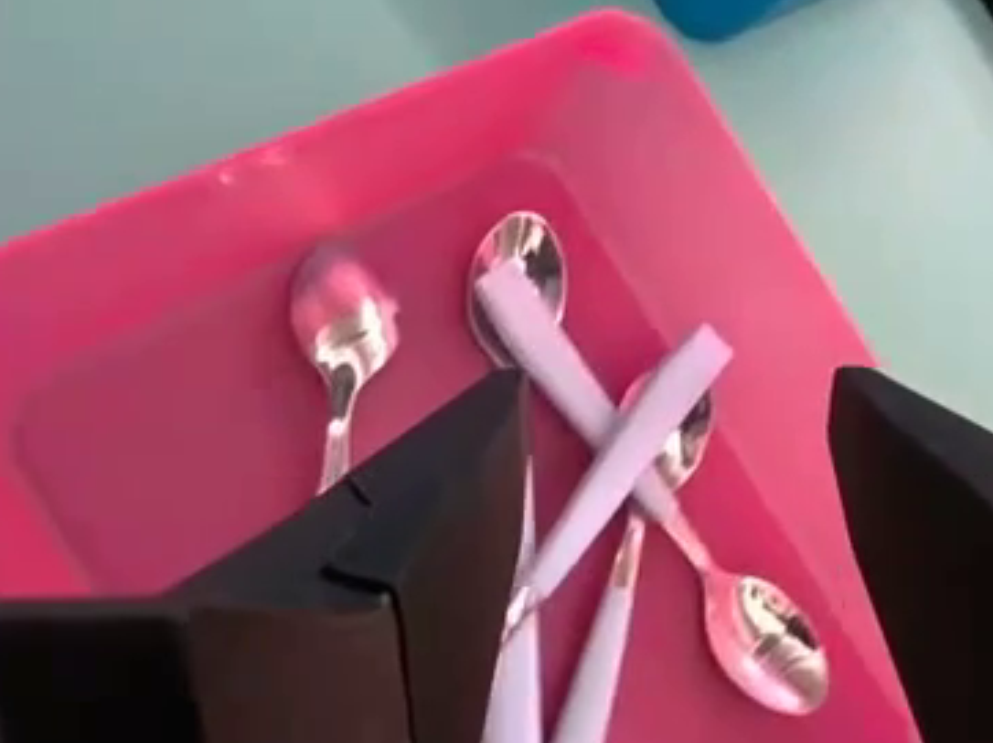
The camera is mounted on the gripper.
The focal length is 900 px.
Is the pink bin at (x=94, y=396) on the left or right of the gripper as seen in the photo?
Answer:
Left.
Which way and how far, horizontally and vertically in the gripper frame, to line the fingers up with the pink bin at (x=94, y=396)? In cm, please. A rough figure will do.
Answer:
Left 13 centimetres, then down 4 centimetres.
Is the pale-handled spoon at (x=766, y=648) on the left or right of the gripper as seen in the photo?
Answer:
Right.
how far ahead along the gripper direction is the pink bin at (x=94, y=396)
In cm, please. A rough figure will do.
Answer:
Approx. 9 centimetres.
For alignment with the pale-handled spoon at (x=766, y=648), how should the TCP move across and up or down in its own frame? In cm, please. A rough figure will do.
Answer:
Right 3 centimetres, then down 13 centimetres.
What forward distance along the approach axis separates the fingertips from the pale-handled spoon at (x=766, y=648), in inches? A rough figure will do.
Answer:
Approx. 4 inches.
